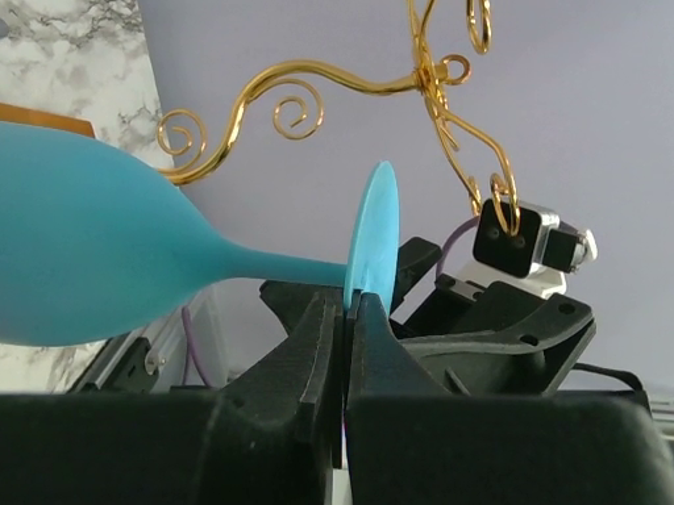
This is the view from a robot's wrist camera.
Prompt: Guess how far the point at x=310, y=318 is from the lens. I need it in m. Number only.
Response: 0.117

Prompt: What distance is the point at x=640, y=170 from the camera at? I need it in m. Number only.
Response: 0.606

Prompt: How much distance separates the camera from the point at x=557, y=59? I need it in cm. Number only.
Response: 55.5

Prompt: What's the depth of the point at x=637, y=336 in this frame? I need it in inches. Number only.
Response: 29.6

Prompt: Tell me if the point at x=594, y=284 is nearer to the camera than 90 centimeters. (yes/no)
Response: yes

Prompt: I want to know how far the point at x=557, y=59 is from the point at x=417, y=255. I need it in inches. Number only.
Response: 15.4

